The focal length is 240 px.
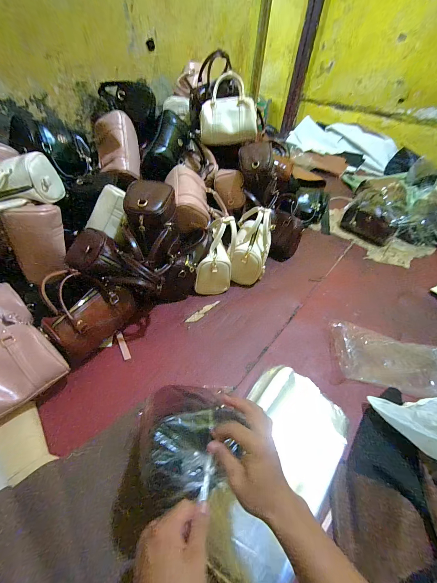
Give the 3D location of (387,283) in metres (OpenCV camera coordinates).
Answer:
(0.705, -0.034, 1.009)

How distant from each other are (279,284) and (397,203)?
0.72 metres

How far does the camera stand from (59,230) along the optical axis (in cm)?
67.1

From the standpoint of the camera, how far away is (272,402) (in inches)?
21.84

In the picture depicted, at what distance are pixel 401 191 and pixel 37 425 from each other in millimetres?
2049

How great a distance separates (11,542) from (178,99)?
1.49 metres

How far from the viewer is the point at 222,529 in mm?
426

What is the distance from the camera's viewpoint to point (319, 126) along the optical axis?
2.26m

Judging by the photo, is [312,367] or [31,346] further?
[312,367]

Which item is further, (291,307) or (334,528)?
(291,307)

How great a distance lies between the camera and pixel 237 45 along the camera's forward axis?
4.914 feet

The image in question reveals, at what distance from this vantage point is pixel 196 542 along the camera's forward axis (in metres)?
0.26

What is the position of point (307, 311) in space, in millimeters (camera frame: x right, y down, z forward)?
(302, 69, 817)

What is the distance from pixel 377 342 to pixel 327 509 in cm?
45.3

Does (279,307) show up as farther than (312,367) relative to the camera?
Yes

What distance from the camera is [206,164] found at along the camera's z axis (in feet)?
3.39

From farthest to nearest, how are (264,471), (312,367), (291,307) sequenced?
1. (291,307)
2. (312,367)
3. (264,471)

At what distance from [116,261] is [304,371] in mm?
582

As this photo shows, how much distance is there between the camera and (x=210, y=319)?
2.525 ft

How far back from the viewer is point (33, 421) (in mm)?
536

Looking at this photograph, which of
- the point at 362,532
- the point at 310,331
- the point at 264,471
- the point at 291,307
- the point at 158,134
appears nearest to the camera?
the point at 264,471

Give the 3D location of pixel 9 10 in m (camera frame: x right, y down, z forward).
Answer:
(-0.639, -0.858, 0.738)

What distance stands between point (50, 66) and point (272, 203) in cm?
94.8
